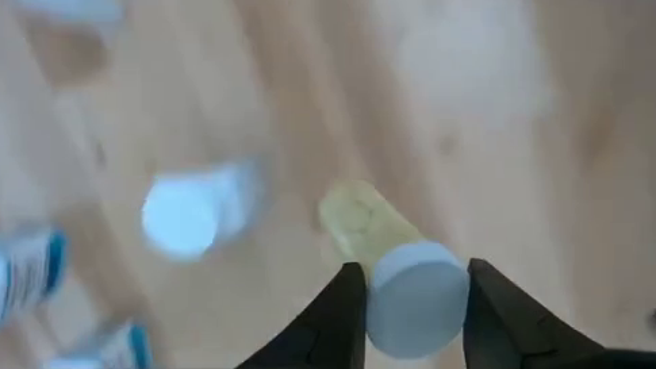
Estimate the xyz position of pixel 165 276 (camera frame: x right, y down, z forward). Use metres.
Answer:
(-0.115, 0.066, 0.318)

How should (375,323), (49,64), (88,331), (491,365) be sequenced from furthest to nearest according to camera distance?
(88,331) → (49,64) → (375,323) → (491,365)

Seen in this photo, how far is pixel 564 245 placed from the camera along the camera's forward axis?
11.33 inches

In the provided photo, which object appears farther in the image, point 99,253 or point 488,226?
point 99,253

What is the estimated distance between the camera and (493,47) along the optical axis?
272 mm

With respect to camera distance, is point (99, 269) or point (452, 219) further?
point (99, 269)

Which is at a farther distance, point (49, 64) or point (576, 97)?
point (49, 64)

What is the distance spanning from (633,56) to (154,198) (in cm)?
29.3

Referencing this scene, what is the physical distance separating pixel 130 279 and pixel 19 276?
64 millimetres

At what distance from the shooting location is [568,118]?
0.901 feet

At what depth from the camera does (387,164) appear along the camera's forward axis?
29.0 centimetres

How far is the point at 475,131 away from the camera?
0.923ft

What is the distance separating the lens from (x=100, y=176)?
0.310 meters

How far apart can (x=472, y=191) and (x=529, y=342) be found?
23.5 cm

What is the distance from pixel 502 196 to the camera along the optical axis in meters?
0.286

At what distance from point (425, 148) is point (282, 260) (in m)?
0.125

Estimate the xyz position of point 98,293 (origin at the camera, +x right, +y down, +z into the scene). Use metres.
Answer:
(-0.166, 0.080, 0.325)

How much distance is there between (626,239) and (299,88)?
244mm

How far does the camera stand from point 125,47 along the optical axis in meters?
0.294

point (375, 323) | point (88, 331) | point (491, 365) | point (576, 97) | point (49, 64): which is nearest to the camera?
point (491, 365)

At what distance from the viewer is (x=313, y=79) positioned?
0.286 meters

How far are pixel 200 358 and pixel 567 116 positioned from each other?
0.308m

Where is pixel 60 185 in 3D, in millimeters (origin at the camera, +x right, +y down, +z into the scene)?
(-183, 1, 314)
